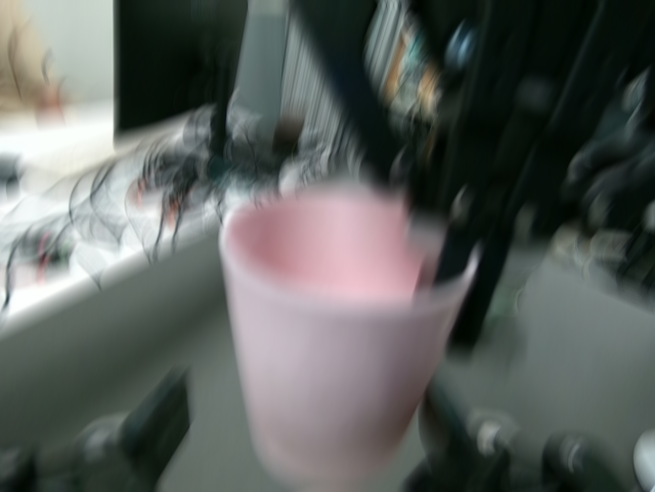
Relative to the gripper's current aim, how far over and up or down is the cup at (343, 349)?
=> 1.4 centimetres right; 4.4 centimetres up.
